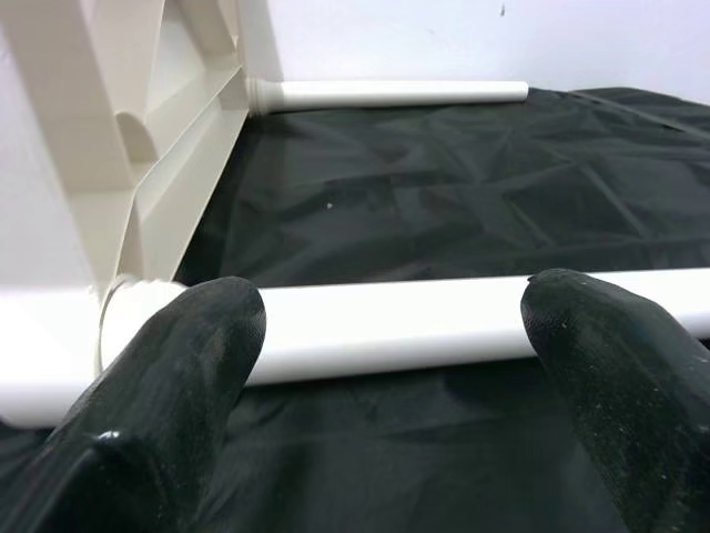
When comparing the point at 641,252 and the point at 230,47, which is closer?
the point at 641,252

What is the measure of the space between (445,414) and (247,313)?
0.325ft

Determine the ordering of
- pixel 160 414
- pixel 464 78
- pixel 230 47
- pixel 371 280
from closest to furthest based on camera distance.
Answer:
pixel 160 414 → pixel 371 280 → pixel 230 47 → pixel 464 78

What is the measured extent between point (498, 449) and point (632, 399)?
9.3 cm

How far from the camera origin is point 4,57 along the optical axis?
0.361ft

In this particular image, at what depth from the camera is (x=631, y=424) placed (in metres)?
0.065

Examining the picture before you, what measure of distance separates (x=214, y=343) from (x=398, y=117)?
513 mm

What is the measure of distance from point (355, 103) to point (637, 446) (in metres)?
0.568

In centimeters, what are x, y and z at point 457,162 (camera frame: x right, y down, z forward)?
(8.6, -8.9, 39.6)

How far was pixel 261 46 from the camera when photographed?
569 mm

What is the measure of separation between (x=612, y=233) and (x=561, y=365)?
0.718 ft

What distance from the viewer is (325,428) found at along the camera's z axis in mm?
157

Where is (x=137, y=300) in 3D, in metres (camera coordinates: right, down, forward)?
(-0.073, 0.012, 0.147)

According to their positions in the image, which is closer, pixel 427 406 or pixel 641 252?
pixel 427 406

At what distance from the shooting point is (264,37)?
22.23 inches

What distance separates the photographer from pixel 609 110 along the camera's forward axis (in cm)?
53.4

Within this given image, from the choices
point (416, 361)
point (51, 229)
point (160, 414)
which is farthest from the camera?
point (416, 361)

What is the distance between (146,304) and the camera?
5.74 inches

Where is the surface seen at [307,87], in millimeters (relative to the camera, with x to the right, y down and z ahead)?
(-67, -228, 581)

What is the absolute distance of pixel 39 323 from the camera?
13.7 centimetres

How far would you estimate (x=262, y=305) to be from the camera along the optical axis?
0.319 feet

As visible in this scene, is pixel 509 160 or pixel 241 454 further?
pixel 509 160

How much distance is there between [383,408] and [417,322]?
0.034 meters
